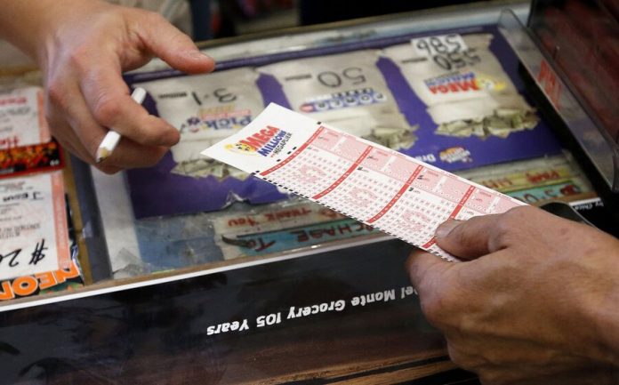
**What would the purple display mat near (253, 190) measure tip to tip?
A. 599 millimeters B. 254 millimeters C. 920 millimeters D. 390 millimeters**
D

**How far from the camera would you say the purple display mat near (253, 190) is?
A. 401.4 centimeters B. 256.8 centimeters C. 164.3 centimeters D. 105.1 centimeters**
D

